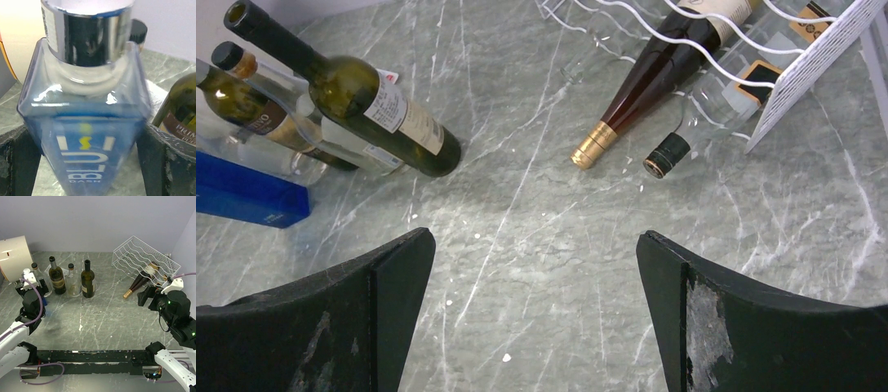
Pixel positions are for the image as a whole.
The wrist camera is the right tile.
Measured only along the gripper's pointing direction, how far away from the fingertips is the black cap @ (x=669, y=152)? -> Roughly 20.2 centimeters
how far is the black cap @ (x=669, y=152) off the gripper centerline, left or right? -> 13.7 centimeters to the right
